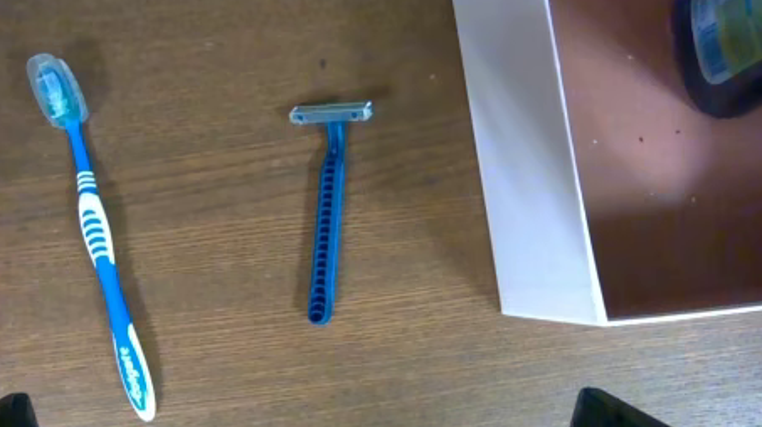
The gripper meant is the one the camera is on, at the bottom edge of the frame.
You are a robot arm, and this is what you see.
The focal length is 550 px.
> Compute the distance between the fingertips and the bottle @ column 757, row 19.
The fingertips are 0.300 m from the bottle @ column 757, row 19.
